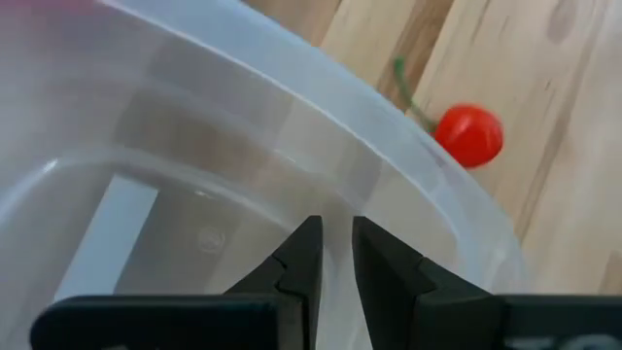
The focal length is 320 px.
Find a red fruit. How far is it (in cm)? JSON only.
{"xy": [469, 131], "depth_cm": 13.3}
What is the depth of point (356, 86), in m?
0.120
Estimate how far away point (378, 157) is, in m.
0.130
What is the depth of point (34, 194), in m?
0.098
